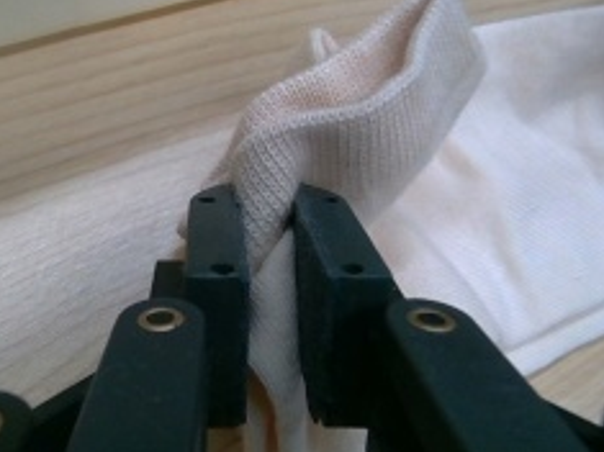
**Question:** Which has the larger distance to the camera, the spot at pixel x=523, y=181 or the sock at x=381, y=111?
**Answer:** It's the spot at pixel x=523, y=181.

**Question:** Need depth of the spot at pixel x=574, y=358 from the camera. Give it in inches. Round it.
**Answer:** It's 5 inches away.

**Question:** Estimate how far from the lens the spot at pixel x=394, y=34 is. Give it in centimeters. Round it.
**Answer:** Approximately 12 centimeters.

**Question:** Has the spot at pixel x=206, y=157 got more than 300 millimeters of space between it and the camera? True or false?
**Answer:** false

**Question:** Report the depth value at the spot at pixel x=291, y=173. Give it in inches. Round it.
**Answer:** Looks like 4 inches.

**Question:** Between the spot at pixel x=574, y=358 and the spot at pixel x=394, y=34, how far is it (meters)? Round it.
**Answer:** About 0.08 meters apart.

